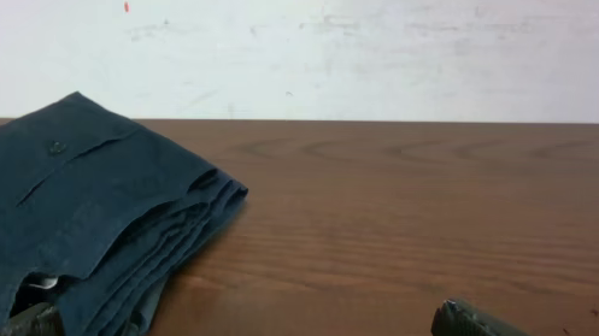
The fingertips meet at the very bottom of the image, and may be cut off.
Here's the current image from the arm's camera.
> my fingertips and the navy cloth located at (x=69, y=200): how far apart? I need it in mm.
Approximately 234 mm.
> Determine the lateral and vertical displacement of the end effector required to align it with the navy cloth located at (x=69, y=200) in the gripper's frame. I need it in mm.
Left 133 mm / down 65 mm.
